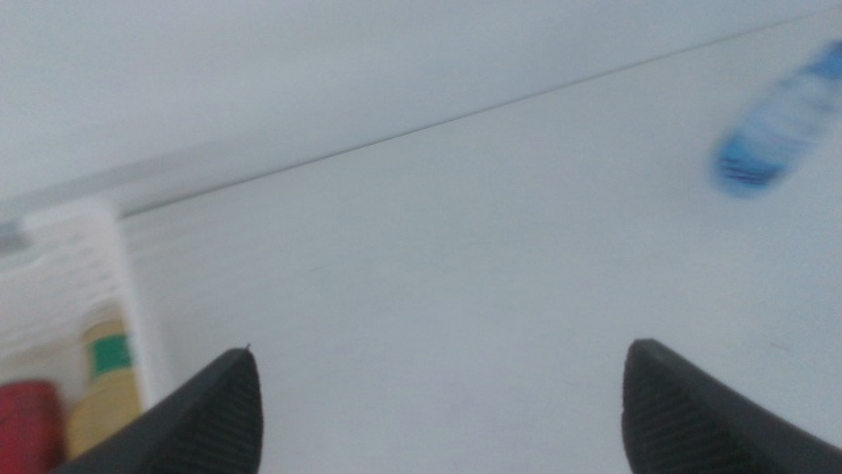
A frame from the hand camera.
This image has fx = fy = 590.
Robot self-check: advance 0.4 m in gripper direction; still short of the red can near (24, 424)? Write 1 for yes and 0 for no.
0
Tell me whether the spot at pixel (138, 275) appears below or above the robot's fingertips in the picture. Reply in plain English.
The spot at pixel (138, 275) appears above the robot's fingertips in the picture.
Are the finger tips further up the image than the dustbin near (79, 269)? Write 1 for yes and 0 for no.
0.
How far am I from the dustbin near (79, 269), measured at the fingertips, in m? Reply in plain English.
That's about 0.392 m.
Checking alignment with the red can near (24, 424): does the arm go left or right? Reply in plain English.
The answer is left.
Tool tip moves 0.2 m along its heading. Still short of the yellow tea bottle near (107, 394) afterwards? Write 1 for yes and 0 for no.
1
